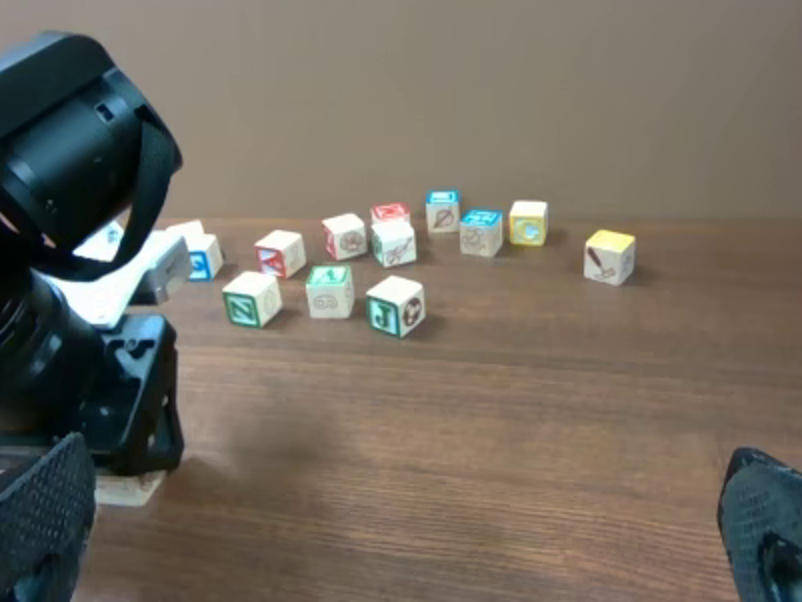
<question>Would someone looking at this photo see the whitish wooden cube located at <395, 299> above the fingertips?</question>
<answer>yep</answer>
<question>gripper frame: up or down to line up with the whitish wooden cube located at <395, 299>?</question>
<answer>down</answer>
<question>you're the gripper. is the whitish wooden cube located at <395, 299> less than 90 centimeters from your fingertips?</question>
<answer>yep</answer>
